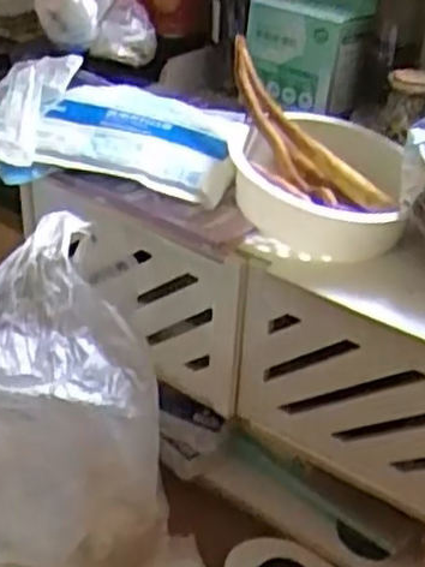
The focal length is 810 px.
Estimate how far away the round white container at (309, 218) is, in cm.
61.4
